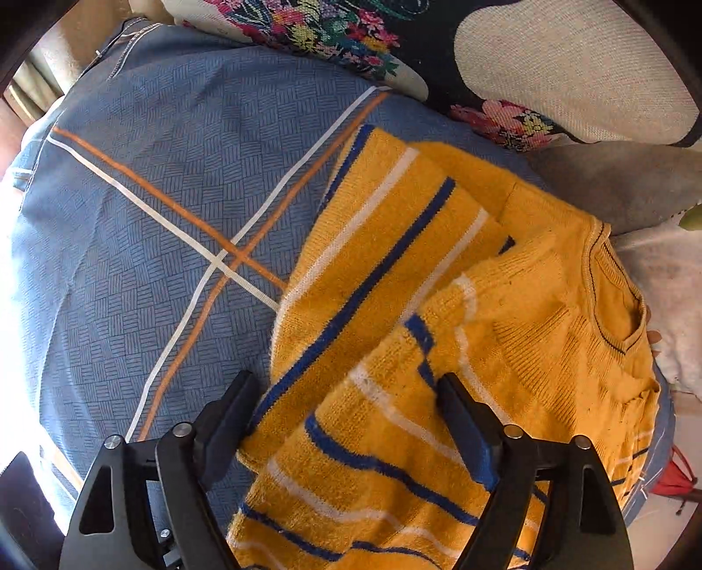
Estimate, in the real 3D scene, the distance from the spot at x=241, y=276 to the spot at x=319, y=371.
~54 mm
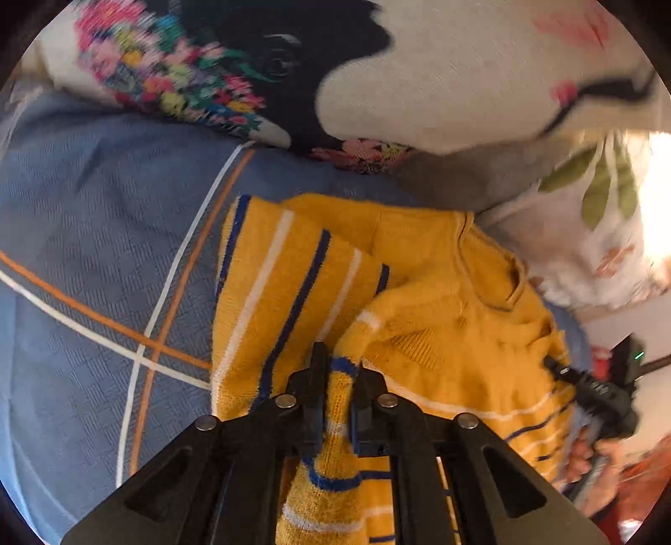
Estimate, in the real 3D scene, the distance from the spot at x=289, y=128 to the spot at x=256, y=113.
~26 mm
